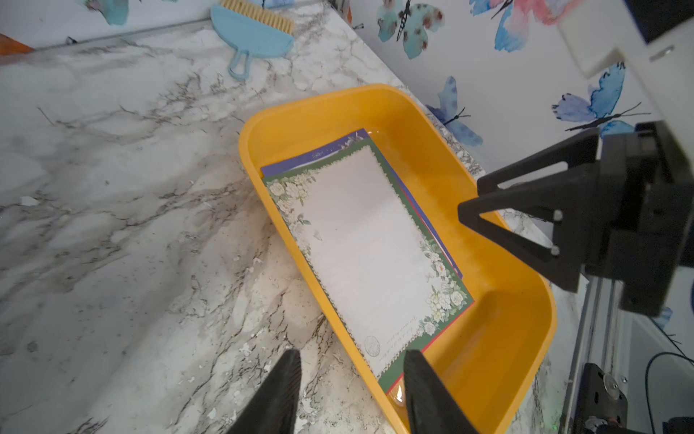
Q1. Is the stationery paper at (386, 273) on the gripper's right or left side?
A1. Right.

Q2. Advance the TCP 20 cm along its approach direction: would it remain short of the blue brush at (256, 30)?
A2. Yes.

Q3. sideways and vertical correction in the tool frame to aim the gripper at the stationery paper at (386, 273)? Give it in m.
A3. 0.045 m right; 0.098 m down.

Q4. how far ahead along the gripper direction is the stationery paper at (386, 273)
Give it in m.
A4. 0.174 m.

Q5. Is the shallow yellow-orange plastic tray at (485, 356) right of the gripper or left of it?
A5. Right.

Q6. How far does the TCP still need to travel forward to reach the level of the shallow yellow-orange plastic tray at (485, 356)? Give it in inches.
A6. 4.7 in.

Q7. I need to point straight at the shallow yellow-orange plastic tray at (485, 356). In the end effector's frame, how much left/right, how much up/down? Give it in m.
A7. 0.154 m right; 0.166 m down.

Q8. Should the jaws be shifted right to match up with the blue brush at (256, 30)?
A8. No.

